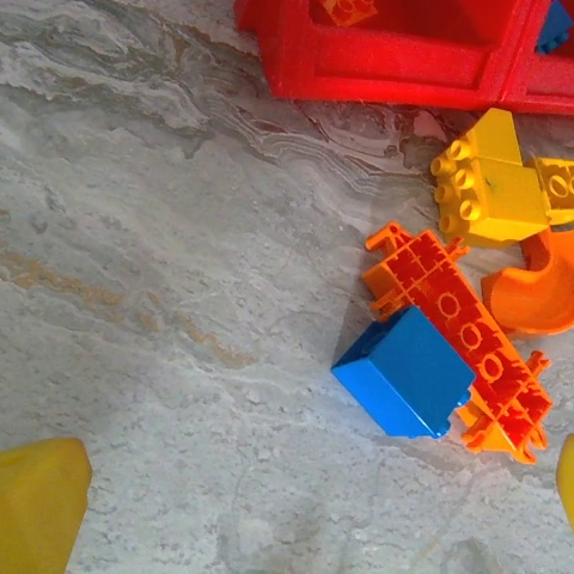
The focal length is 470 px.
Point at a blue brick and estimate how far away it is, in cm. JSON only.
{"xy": [402, 371], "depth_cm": 17.0}
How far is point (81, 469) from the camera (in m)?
0.094
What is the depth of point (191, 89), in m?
0.206
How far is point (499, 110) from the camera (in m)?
0.235
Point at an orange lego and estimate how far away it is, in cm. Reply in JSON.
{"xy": [541, 299], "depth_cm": 23.6}
